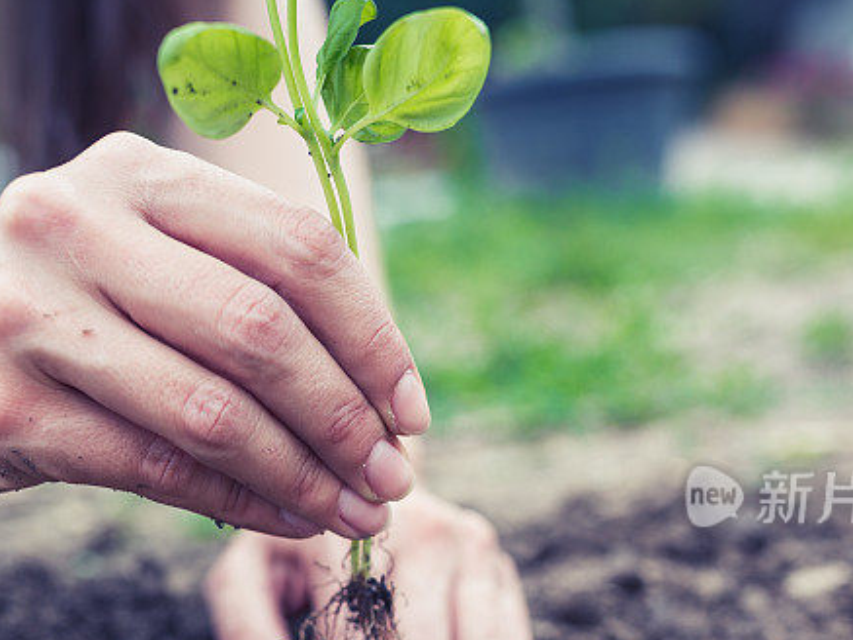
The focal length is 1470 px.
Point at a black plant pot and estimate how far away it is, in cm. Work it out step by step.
Position in the image: (594, 112)
Edges: (488, 159), (703, 65)
Span in pixels = √((703 - 488)² + (159 - 65)²) = 235 px
Real span ≈ 42.0 cm
Depth = focal length × real span / span in pixels = 1470 × 42.0 / 235 = 262.7 cm
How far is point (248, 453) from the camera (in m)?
0.545
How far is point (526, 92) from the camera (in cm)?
259.5
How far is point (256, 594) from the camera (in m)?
0.726
